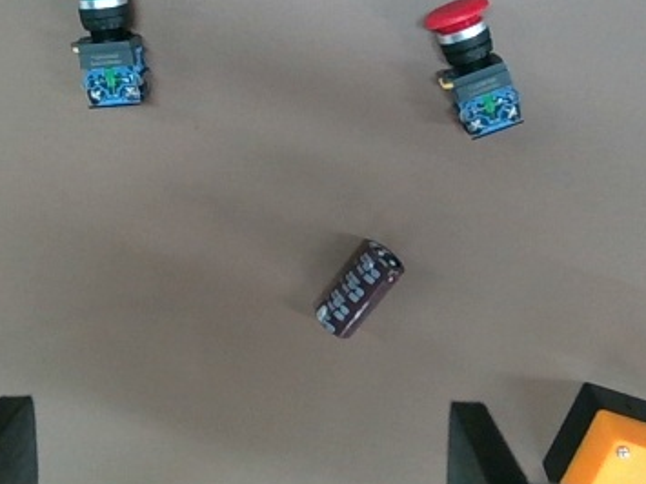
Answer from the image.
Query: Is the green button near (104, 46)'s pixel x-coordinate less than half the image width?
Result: Yes
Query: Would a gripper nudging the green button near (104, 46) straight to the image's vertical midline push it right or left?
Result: Right
